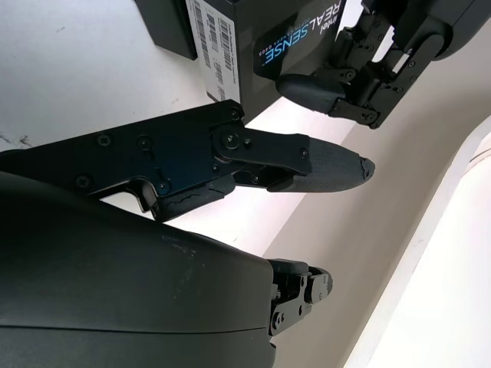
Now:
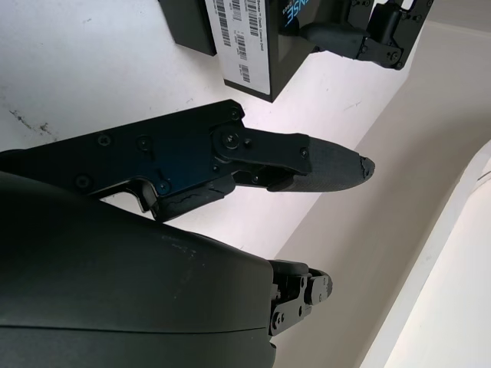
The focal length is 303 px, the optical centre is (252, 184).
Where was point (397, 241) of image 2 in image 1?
[390, 224]
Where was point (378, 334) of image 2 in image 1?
[371, 317]
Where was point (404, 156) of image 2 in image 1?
[397, 139]
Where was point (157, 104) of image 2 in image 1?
[141, 108]
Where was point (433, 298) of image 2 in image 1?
[424, 279]
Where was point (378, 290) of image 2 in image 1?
[372, 273]
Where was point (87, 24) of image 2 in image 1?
[61, 33]
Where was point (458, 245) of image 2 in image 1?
[449, 227]
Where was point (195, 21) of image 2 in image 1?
[174, 25]
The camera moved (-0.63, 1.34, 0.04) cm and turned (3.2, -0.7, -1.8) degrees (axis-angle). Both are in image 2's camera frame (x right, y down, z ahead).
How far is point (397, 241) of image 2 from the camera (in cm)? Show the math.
In image 1: (390, 224)
Lens distortion: small
Without the rotation = (390, 224) rotated by (-3.2, 0.7, 1.8) degrees = (394, 246)
Parallax in y = 246 - 241 = 5 px, too small to triangulate
Estimated depth ≈ 74.3 cm
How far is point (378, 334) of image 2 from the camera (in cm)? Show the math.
In image 1: (371, 317)
Lens distortion: small
Without the rotation = (371, 317) rotated by (-3.2, 0.7, 1.8) degrees = (374, 342)
Parallax in y = 342 - 334 = 8 px, too small to triangulate
Estimated depth ≈ 52.2 cm
